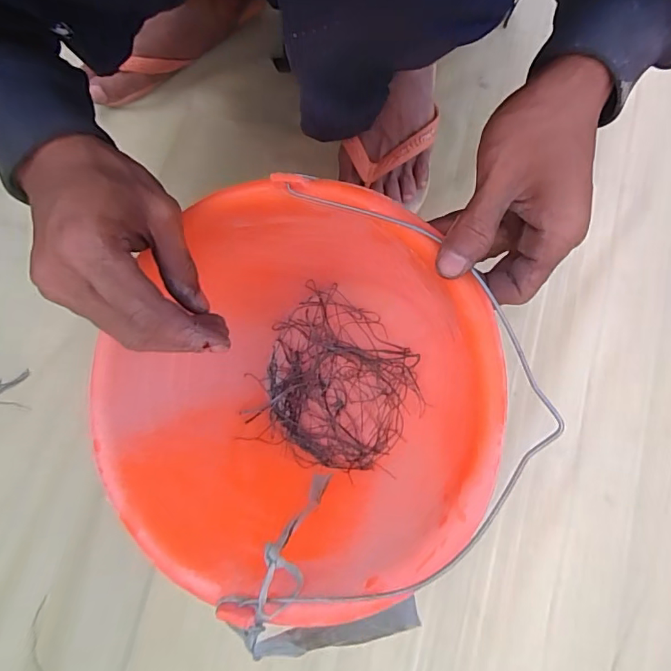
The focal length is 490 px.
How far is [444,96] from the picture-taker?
48.3cm

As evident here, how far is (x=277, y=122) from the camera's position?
0.507 meters

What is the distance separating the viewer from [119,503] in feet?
0.999

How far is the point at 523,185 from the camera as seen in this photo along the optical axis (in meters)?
0.216

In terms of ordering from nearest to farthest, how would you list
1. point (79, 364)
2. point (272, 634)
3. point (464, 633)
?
point (272, 634)
point (464, 633)
point (79, 364)

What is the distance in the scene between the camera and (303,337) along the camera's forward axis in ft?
1.427

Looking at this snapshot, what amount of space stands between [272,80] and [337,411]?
13.96 inches

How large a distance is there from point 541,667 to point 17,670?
43.6cm

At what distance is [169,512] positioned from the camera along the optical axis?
1.027ft

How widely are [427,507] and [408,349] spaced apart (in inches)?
5.94

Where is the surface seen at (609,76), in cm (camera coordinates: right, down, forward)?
(12.9, -12.2, 20.9)

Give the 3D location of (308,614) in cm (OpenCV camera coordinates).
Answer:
(-1.2, 13.6, 26.3)

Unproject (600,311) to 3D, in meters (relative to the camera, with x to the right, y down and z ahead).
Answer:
(0.247, -0.025, 0.438)

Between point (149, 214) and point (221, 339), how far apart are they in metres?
0.073

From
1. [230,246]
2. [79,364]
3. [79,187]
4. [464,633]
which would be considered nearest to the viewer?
[79,187]

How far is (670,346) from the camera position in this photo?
0.433m

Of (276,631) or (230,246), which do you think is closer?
(276,631)

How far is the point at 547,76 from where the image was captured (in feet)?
0.692

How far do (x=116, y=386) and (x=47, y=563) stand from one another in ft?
0.830

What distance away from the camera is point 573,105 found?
208mm

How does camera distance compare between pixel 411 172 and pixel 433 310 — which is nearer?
pixel 433 310

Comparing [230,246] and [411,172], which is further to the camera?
[411,172]

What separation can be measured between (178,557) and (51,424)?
27.2cm
